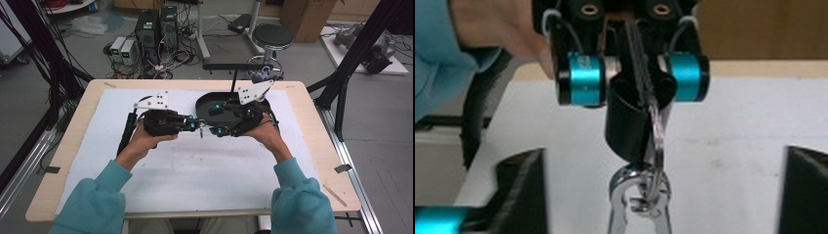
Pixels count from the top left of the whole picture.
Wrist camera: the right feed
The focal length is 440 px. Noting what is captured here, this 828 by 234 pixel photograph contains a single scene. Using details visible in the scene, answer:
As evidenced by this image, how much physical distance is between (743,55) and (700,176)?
67.33 inches

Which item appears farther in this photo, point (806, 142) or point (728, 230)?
point (806, 142)

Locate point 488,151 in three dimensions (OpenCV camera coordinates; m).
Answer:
(-0.135, 0.035, 0.441)

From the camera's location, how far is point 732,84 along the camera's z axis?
552 millimetres

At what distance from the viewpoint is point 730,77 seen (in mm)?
569

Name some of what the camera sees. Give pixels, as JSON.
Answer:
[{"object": "thin ring", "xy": [652, 136]}, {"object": "silver snap hook", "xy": [636, 225]}]

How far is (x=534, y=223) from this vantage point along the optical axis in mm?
94

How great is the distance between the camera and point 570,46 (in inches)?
5.66

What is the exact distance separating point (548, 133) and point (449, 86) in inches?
6.18

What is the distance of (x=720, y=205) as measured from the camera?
0.373 m

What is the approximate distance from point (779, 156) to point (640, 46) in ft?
1.108

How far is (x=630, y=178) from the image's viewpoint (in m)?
0.123

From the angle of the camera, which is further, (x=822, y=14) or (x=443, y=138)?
(x=822, y=14)

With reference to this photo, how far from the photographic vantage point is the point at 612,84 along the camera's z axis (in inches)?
4.81

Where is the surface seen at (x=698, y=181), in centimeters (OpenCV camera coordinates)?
(7.1, 6.0, 40.0)

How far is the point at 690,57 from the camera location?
141 mm

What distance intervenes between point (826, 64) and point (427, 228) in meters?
0.642

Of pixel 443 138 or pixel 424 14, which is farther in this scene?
pixel 443 138
